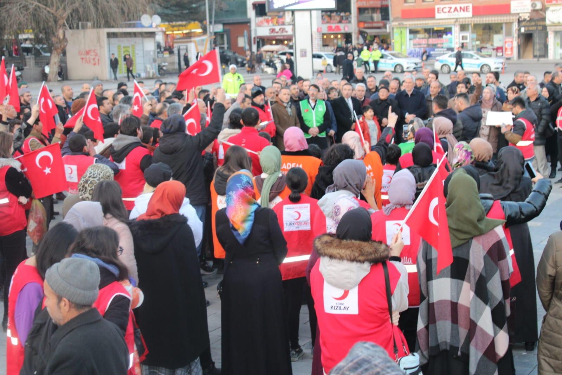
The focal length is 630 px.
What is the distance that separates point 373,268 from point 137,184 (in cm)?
391

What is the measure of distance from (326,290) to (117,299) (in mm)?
1224

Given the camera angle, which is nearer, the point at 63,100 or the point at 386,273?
the point at 386,273

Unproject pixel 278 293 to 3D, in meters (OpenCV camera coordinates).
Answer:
(-0.02, 0.81, 4.85)

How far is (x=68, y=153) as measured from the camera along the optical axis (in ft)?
25.6

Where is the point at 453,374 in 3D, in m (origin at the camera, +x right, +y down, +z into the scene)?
(1.24, 1.34, 4.57)

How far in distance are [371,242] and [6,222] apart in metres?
4.26

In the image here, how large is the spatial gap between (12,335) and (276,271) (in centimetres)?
192

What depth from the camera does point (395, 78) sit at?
13703 mm

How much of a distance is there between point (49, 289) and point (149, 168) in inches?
108

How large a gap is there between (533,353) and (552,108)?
7667mm

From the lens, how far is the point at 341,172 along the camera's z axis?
205 inches

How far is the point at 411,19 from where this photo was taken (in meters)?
58.2

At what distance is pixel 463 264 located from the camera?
4.46 metres

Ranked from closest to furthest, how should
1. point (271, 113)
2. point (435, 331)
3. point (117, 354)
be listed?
1. point (117, 354)
2. point (435, 331)
3. point (271, 113)

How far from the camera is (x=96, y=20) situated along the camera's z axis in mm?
37312

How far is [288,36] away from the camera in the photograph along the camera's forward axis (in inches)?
2699

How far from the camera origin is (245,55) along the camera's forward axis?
2857 inches

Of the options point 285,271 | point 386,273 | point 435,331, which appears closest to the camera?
point 386,273

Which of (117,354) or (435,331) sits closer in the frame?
(117,354)

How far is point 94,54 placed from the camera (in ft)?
132

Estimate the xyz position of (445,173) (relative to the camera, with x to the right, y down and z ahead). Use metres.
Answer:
(1.48, -0.13, 5.70)

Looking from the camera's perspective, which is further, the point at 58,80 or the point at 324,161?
the point at 58,80
